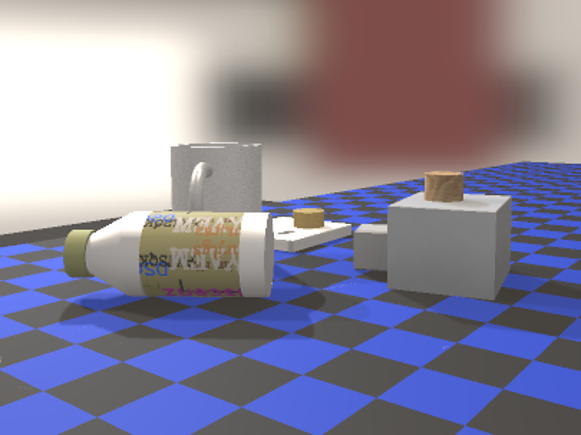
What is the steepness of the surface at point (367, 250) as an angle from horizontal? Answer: 90°.
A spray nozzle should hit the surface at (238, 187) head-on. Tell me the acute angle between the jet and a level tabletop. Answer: 0°.
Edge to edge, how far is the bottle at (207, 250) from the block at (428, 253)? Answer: 8 centimetres.
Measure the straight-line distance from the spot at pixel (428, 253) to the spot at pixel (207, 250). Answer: 14 centimetres.
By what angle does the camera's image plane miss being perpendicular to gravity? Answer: 81°.
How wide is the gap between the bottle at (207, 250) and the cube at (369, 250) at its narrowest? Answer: 7 centimetres.
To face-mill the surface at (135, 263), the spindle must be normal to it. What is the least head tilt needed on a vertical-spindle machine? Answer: 90°.
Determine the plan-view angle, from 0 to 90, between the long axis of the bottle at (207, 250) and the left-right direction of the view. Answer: 5°.
